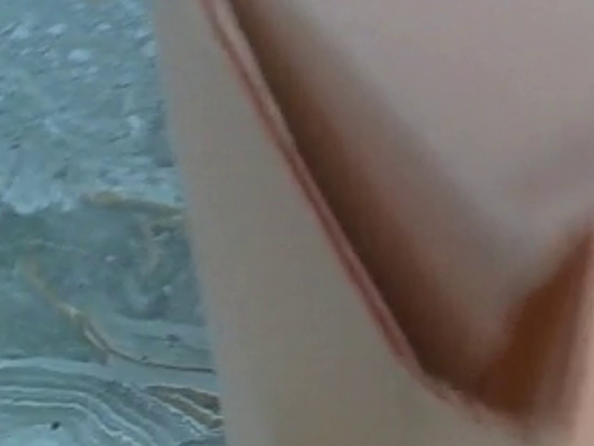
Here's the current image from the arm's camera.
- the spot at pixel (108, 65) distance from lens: 197 millimetres.
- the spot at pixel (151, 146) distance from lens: 195 millimetres.
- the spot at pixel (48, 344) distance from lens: 183 millimetres.
